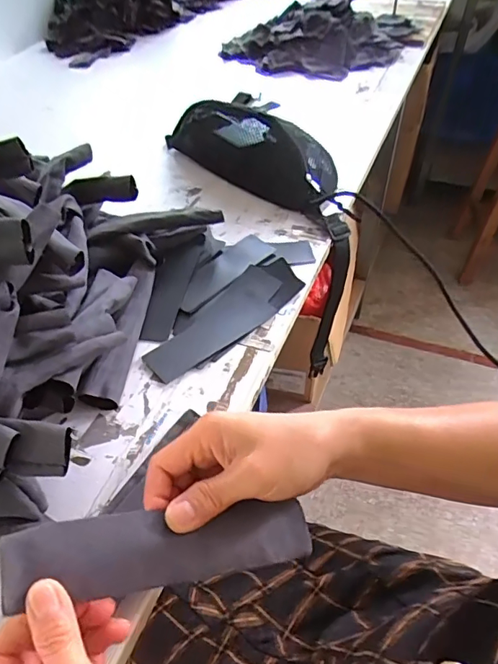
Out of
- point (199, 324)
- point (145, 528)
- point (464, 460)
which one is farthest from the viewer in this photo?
point (199, 324)

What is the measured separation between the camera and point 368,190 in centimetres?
142.1

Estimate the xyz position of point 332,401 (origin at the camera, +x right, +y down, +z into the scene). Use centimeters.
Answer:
(23.8, 20.4, 141.2)

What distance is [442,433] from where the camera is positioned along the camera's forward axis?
1.185 feet

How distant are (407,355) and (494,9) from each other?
3.378 feet

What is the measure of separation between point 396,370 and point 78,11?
4.009 ft

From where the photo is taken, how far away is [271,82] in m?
1.054

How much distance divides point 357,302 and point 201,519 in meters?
1.346

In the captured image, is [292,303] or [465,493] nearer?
[465,493]

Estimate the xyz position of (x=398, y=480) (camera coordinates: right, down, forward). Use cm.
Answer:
(11.1, 11.2, 36.5)

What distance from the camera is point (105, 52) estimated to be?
44.02 inches

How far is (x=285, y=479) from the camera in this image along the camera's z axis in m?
0.294

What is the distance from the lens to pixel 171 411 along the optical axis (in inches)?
17.74

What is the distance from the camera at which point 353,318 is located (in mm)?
1634

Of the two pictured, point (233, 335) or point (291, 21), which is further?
point (291, 21)

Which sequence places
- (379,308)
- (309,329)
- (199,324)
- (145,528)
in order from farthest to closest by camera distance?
(379,308), (309,329), (199,324), (145,528)

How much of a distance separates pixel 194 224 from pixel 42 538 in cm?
42.4

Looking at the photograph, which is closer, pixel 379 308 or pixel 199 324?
pixel 199 324

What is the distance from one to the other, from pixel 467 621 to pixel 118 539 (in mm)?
261

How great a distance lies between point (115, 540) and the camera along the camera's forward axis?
271 mm

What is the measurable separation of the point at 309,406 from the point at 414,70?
771 mm

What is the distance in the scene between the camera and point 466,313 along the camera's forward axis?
5.741ft

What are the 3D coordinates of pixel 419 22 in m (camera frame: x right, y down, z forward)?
(0.374, -0.680, 1.186)
